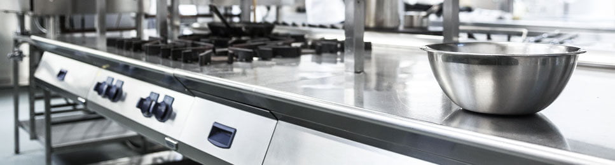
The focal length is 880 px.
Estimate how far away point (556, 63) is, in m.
1.658
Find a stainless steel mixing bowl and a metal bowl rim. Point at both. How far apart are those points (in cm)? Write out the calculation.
Stainless steel mixing bowl: at (502, 74), depth ≈ 166.2 cm
Metal bowl rim: at (535, 54), depth ≈ 164.5 cm
Difference in the image plane ≈ 6.9 cm
Depth difference = 166.2 − 164.5 = 1.7 cm
Straight-line distance = √(difference in the image plane² + depth difference²) = √(6.9² + 1.7²) = 7.1 cm
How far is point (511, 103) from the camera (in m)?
1.686
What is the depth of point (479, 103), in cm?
171.3
